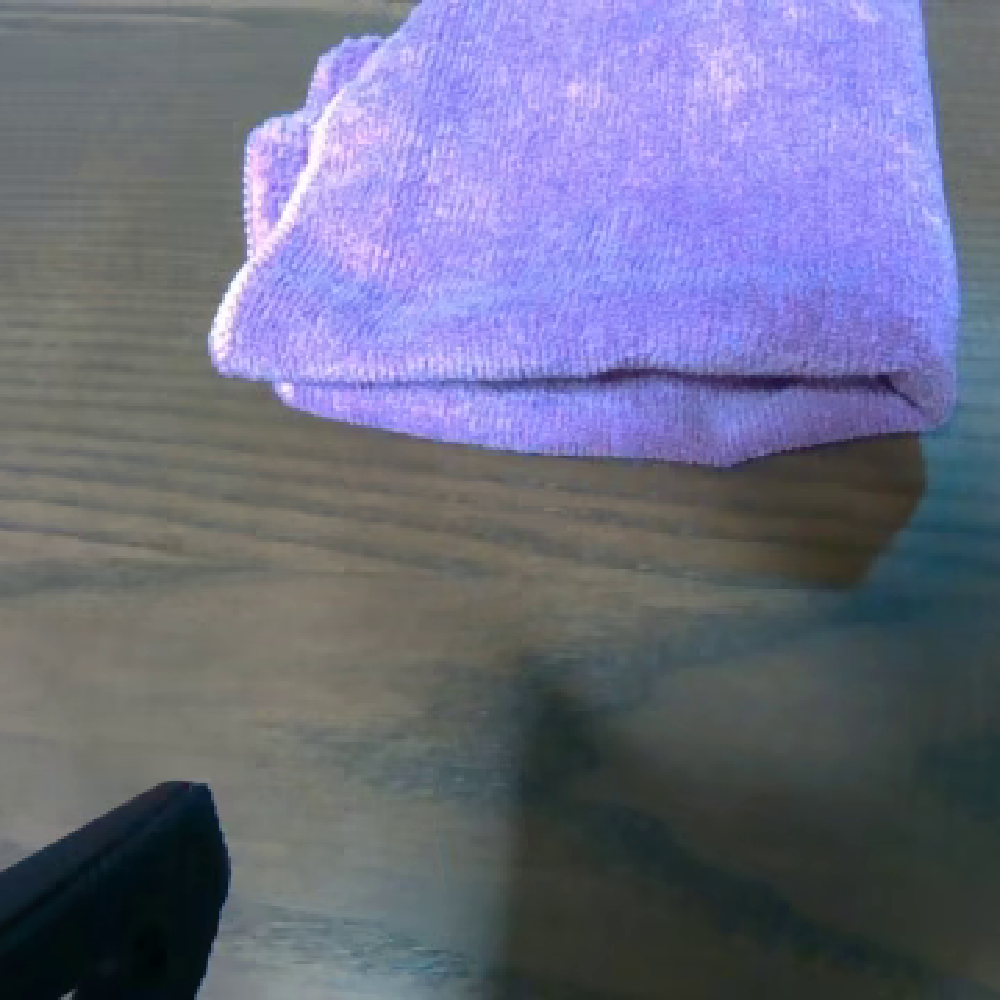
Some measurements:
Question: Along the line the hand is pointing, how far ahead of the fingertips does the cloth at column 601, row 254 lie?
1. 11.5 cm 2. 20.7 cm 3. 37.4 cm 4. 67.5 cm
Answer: 1. 11.5 cm

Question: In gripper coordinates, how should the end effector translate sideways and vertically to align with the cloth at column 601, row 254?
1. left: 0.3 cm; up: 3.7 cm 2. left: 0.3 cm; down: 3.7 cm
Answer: 1. left: 0.3 cm; up: 3.7 cm

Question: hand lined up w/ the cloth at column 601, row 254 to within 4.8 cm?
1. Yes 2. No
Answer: 1. Yes

